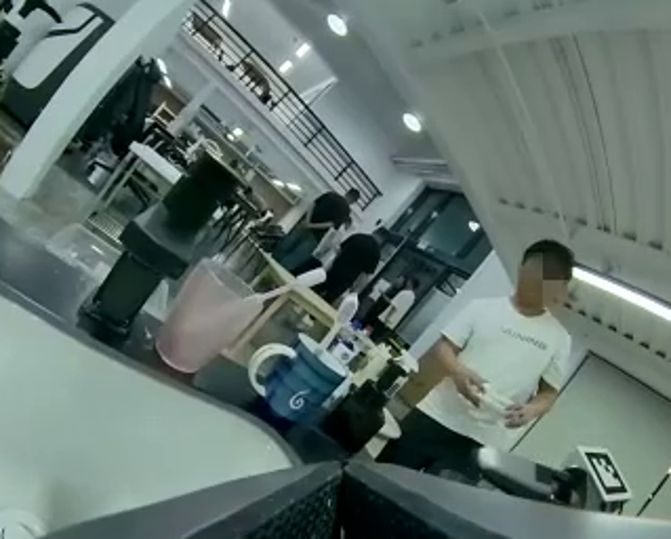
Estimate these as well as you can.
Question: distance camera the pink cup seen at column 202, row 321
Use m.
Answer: I'd estimate 0.270 metres.

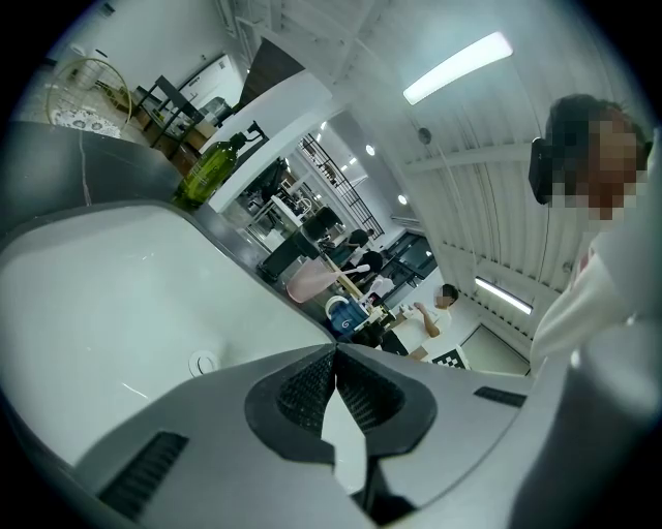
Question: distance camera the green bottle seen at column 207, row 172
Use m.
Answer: I'd estimate 0.196 metres.

